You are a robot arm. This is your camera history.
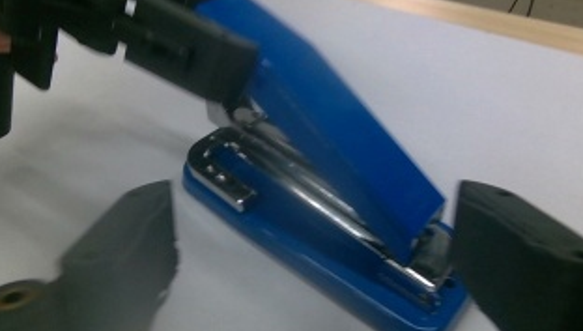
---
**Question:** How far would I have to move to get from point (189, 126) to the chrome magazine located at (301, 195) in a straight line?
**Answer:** 3.9 inches.

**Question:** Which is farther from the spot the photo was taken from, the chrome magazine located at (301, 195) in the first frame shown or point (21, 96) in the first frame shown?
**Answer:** Point (21, 96) in the first frame shown.

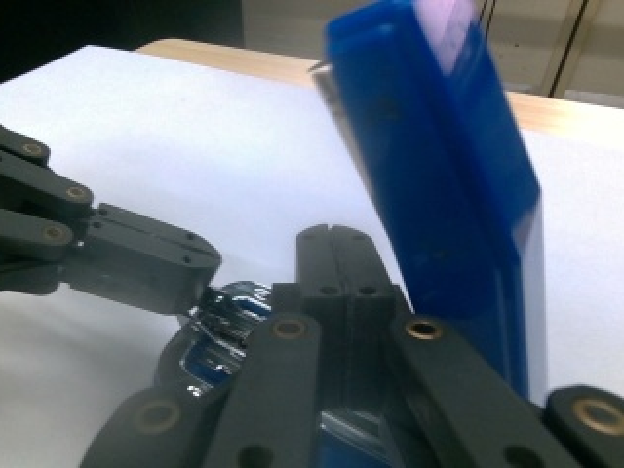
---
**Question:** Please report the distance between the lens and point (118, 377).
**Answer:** 6.1 inches.

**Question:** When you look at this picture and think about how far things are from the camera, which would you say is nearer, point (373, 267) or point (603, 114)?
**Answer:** Point (373, 267).

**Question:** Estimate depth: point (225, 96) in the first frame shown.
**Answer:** 5.4 inches.

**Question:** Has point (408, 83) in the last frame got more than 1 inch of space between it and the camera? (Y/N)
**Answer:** Y.

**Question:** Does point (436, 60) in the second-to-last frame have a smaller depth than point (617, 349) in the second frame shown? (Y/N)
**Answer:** N.

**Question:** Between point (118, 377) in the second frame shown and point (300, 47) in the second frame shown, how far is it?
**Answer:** 58.7 inches.

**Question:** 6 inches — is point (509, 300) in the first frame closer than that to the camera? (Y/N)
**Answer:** Y.

